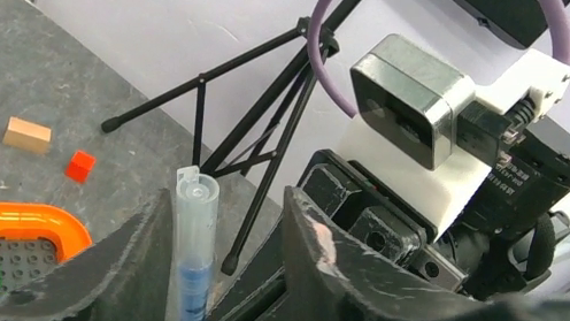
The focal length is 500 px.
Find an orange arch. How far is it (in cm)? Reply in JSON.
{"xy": [13, 221], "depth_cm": 47.8}
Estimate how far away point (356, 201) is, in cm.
20.2
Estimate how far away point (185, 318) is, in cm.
15.7
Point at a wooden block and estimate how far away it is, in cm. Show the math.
Position in the image: (27, 136)
Endpoints: (7, 129), (50, 142)
Span in the image = √((50 − 7)² + (142 − 129)²) = 45 px
True span ≈ 5.0 cm
Distance = focal length × true span / span in the image = 500 × 5.0 / 45 = 55.6 cm
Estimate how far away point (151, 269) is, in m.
0.090
